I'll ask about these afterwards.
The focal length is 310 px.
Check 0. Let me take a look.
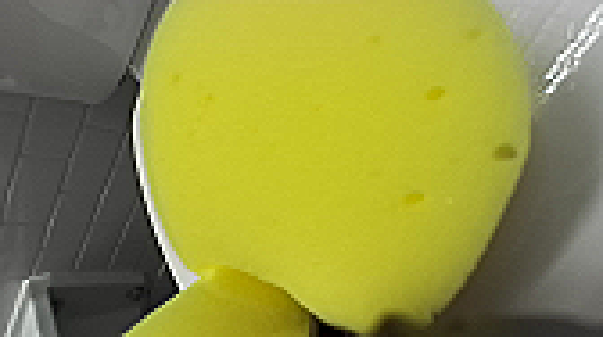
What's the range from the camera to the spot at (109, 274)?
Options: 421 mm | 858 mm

858 mm

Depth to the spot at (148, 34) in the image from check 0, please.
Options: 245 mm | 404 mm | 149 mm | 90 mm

404 mm

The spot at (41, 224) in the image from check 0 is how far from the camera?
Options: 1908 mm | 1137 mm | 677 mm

677 mm

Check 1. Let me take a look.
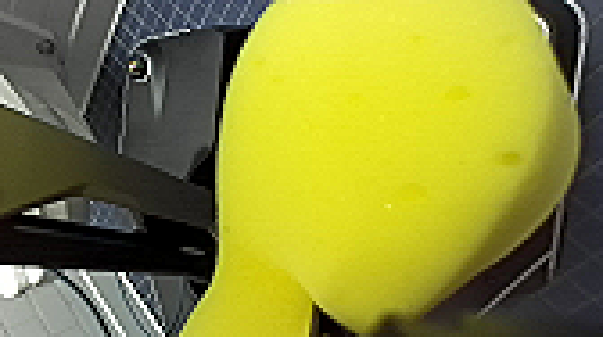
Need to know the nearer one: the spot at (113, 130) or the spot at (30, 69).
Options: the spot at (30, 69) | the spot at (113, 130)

the spot at (30, 69)

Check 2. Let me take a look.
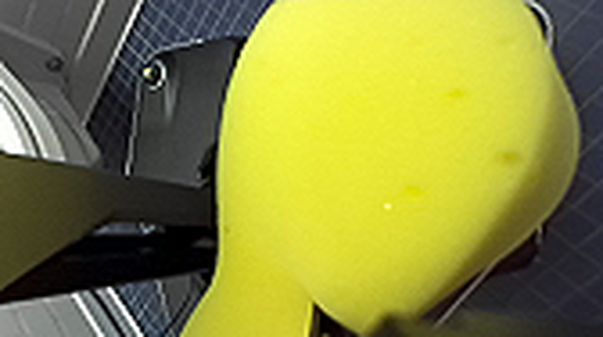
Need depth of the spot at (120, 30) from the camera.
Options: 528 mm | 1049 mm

1049 mm

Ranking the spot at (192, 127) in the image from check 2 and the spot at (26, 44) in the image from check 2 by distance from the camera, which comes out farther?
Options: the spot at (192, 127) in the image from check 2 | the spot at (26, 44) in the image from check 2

the spot at (26, 44) in the image from check 2

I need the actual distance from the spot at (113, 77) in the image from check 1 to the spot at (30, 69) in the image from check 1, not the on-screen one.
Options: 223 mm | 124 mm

223 mm

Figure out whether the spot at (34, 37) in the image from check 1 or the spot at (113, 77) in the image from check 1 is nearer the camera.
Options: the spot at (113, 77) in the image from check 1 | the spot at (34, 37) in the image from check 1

the spot at (34, 37) in the image from check 1

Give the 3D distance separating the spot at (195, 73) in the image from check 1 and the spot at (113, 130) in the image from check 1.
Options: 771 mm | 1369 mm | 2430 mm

771 mm

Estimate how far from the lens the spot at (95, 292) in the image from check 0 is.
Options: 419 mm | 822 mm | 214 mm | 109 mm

822 mm

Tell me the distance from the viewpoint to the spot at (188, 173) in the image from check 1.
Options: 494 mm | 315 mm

494 mm

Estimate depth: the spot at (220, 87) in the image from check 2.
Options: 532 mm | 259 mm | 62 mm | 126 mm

532 mm

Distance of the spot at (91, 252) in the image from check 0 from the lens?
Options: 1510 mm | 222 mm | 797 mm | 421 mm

797 mm

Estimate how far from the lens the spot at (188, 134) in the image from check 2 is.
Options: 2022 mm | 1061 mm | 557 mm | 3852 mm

557 mm

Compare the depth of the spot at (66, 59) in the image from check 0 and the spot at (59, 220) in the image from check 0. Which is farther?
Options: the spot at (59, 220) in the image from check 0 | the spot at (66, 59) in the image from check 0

the spot at (59, 220) in the image from check 0

